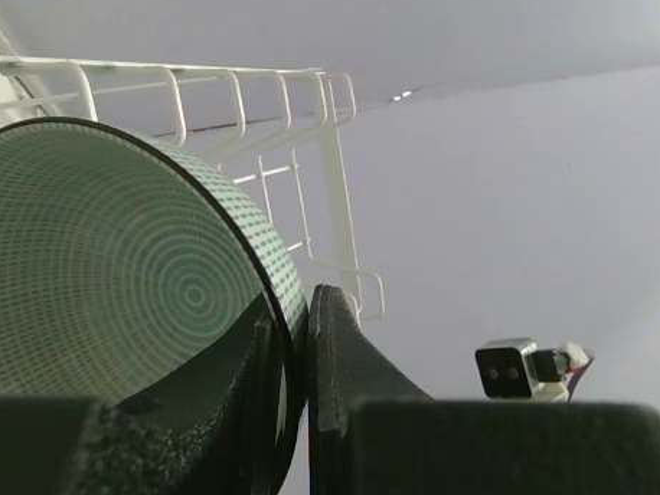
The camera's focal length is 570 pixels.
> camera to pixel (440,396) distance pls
approx. 702 mm
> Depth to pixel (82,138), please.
approx. 138 mm
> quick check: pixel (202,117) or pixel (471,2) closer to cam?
pixel (471,2)
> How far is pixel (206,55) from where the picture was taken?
approx. 534 mm
